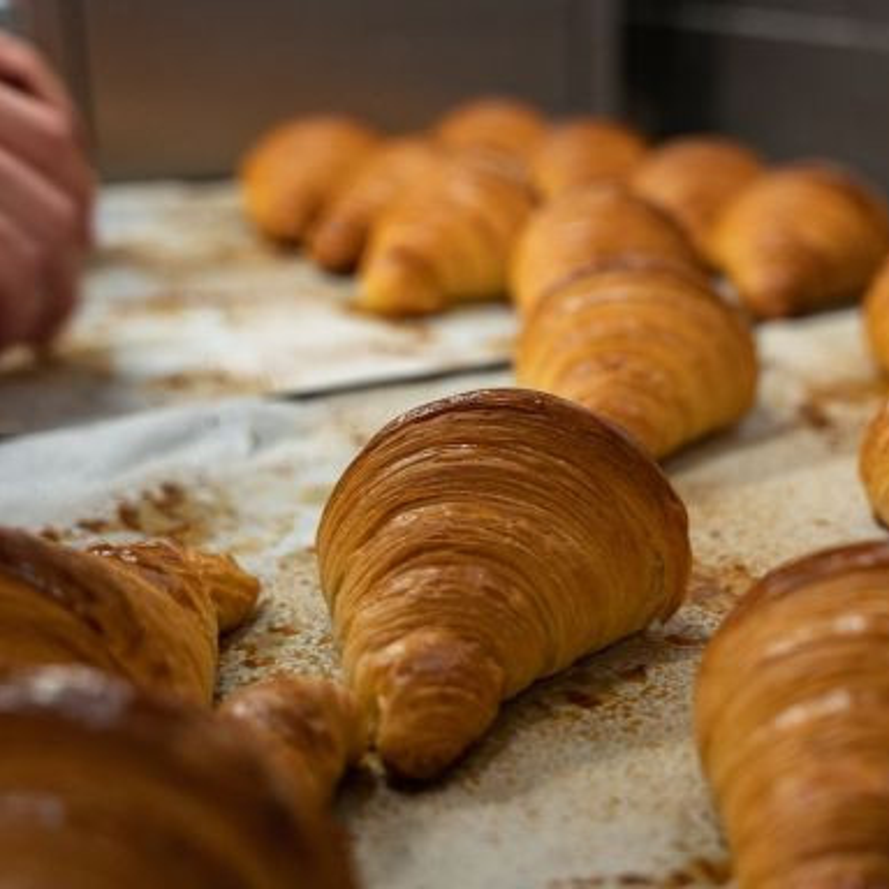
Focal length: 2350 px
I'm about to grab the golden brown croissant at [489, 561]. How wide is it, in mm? 85 millimeters
